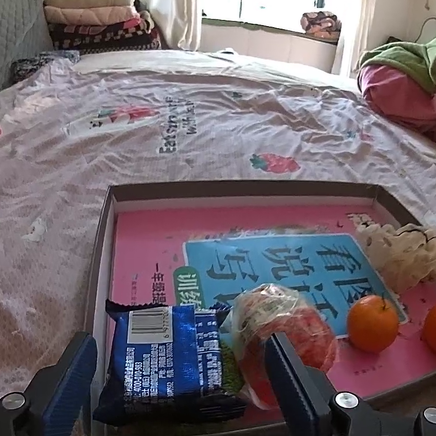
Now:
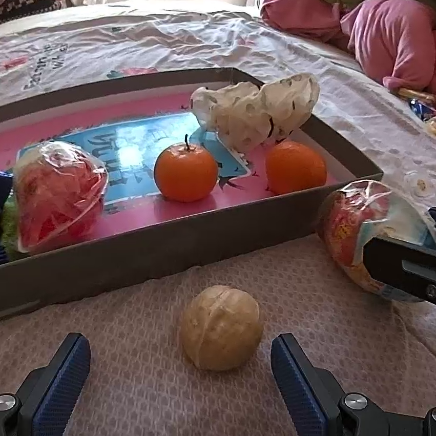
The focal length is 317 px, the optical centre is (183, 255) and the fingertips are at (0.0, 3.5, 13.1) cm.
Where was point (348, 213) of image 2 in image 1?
out of view
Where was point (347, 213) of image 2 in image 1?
out of view
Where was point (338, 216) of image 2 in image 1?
out of view
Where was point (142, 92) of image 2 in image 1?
[299, 199]
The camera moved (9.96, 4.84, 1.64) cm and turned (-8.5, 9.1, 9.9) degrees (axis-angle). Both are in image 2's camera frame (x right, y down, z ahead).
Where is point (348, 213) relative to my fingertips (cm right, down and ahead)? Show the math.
Match in image 1: out of view, so can't triangulate
Estimated depth ≈ 13.3 cm
Right of the camera ≈ 7.7 cm
Down from the camera ≈ -1.9 cm
From the fingertips = (right, down, depth) - fingertips = (7.7, -1.9, 13.3) - (0.0, 3.5, 13.1) = (7.7, -5.4, 0.2) cm
Would closing now pinch that exact spot? no
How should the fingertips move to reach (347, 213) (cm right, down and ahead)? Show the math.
Match in image 1: out of view, so can't triangulate
Estimated depth ≈ 13.4 cm
Right of the camera ≈ 7.7 cm
Down from the camera ≈ -2.0 cm
From the fingertips = (right, down, depth) - fingertips = (7.7, -2.0, 13.4) - (0.0, 3.5, 13.1) = (7.7, -5.5, 0.3) cm
Would closing now pinch that exact spot? no
